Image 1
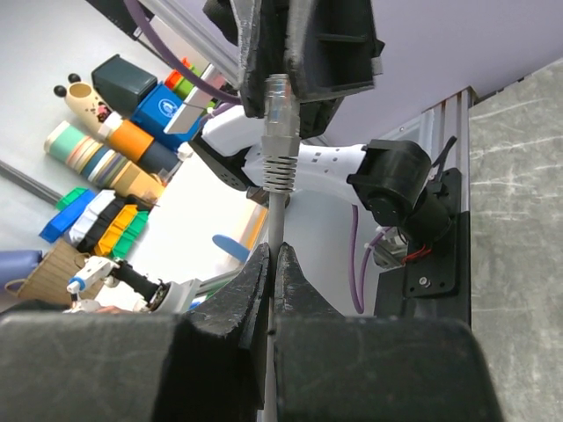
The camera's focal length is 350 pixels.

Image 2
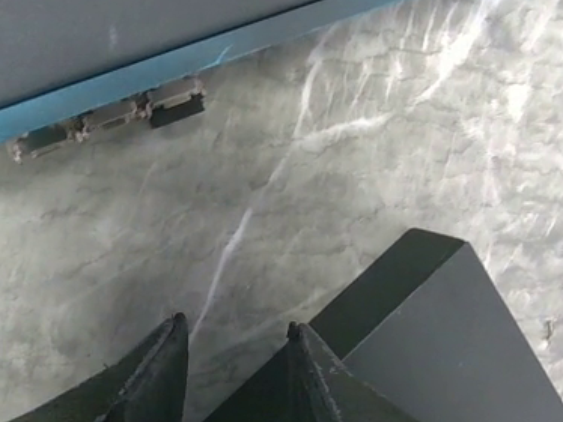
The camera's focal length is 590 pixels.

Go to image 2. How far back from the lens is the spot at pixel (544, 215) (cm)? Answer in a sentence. Measured from the camera, the spot at pixel (544, 215) is 20 centimetres away.
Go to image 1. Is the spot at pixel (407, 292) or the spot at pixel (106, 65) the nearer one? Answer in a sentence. Of the two, the spot at pixel (407, 292) and the spot at pixel (106, 65), the one nearest the camera is the spot at pixel (407, 292).
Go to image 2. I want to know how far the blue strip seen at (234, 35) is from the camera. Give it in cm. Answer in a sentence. The estimated depth of the blue strip seen at (234, 35) from the camera is 11 centimetres.
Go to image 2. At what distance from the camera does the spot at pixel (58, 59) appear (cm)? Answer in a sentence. The range from the camera to the spot at pixel (58, 59) is 10 centimetres.
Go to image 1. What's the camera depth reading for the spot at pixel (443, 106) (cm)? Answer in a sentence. The camera is separated from the spot at pixel (443, 106) by 62 centimetres.
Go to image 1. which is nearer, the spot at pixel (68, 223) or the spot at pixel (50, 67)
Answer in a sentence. Looking at the spot at pixel (68, 223) and the spot at pixel (50, 67), what sits nearer the lens is the spot at pixel (68, 223).
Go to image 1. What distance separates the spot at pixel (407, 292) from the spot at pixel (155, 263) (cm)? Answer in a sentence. The distance of the spot at pixel (407, 292) from the spot at pixel (155, 263) is about 200 centimetres.
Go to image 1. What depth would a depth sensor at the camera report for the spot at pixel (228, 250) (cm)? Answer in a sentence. From the lens, the spot at pixel (228, 250) is about 236 centimetres away.
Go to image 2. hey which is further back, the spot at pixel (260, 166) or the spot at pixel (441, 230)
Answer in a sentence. Of the spot at pixel (260, 166) and the spot at pixel (441, 230), the camera is farther from the spot at pixel (441, 230).
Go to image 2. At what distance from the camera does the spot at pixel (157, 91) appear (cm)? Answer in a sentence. The image puts the spot at pixel (157, 91) at a depth of 13 centimetres.
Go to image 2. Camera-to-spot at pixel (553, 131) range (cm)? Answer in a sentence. Relative to the camera, the spot at pixel (553, 131) sits at a depth of 20 centimetres.
